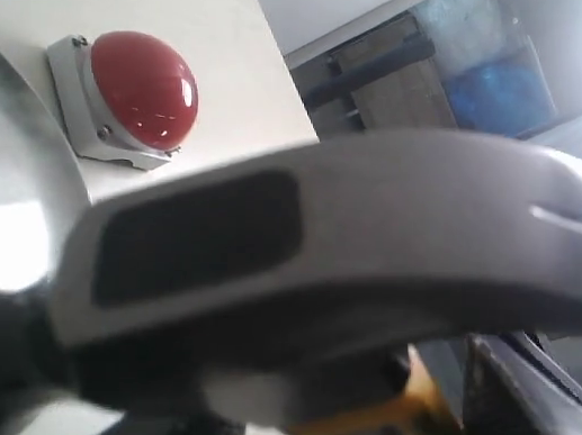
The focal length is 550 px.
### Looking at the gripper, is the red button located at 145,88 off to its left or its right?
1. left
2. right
1.

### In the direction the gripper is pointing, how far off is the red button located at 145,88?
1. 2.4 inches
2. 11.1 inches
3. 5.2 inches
2.

